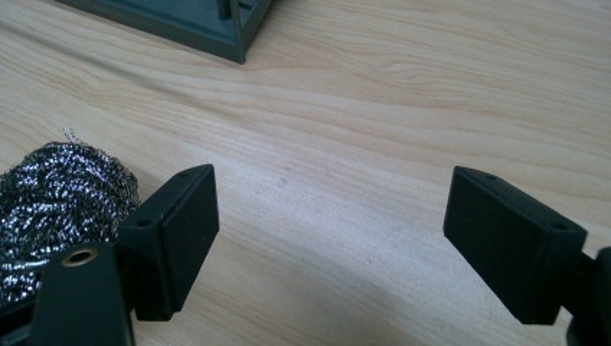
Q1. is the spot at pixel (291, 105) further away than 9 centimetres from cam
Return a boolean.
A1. true

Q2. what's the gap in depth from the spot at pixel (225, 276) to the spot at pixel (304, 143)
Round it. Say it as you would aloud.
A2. four centimetres

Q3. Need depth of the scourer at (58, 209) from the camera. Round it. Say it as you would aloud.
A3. nine centimetres

